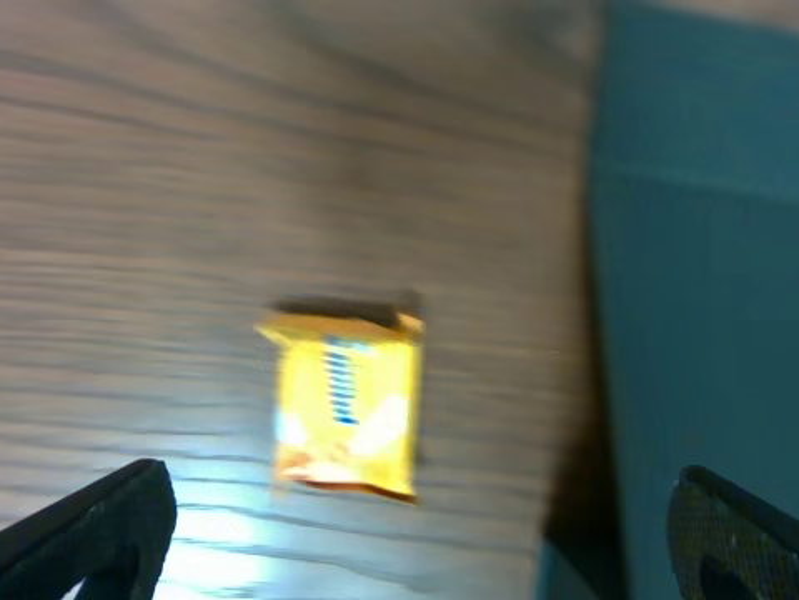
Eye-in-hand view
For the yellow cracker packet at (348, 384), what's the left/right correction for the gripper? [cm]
Close to 2.5 centimeters to the left.
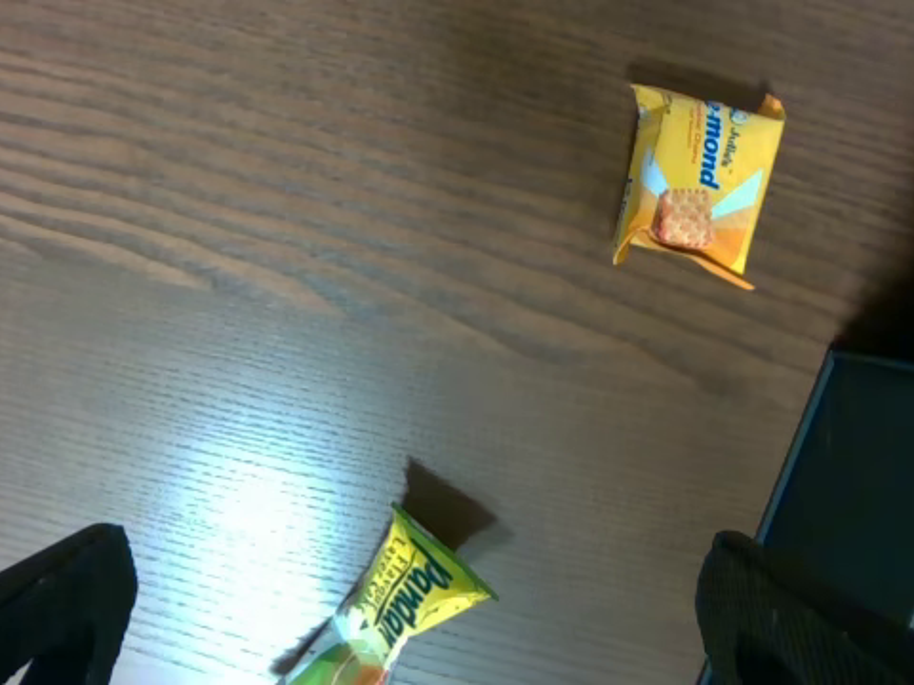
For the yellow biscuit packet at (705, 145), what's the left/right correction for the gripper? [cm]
Close to 11.2 centimeters to the right.
